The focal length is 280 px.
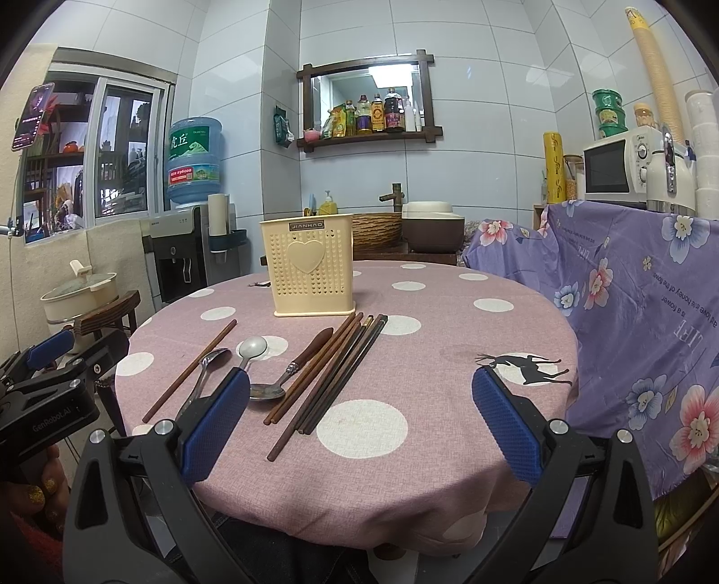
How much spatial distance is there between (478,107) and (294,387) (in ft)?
5.042

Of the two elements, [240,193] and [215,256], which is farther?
[240,193]

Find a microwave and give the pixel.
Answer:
(617,165)

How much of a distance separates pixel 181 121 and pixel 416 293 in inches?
46.26

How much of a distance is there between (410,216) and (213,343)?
2.578ft

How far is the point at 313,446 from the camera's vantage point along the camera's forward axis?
0.177 meters

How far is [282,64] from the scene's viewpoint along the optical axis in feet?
3.543

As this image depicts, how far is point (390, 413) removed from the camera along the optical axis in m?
0.210

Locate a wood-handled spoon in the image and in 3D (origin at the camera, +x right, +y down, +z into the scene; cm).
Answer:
[293,369], at (-6.9, 8.3, 27.2)

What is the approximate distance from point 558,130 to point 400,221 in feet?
3.617

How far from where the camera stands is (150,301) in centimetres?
100.5

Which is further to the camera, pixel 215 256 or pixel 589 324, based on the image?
pixel 215 256

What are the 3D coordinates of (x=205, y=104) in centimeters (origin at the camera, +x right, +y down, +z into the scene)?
(-80.9, -96.9, 103.1)

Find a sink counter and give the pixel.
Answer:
(419, 258)

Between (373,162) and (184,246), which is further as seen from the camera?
(373,162)

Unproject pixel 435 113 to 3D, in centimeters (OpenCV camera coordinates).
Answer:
(39.5, -92.1, 119.5)

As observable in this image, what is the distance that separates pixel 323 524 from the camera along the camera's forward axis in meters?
0.118

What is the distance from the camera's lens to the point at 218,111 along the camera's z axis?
3.369 feet

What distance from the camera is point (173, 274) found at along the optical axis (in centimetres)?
102.6

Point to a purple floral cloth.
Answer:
[628,314]

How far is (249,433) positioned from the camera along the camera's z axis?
0.611 ft
